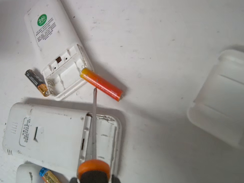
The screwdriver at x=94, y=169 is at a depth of 8.7 cm.
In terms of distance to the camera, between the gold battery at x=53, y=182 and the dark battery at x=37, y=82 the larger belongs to the dark battery.
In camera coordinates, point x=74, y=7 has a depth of 19.9 cm.
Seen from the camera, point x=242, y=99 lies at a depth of 13.0 cm.
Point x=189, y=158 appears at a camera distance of 13.1 cm.
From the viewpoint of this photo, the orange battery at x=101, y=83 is 14.8 cm away.
